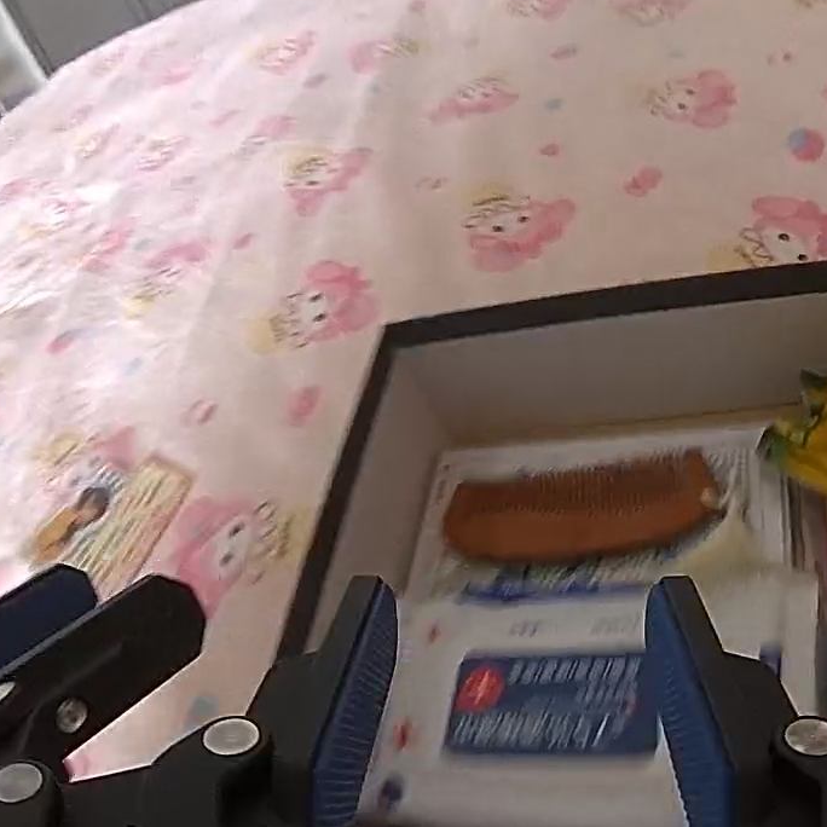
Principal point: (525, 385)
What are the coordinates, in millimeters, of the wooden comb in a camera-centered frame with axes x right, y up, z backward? [38, -47, -318]
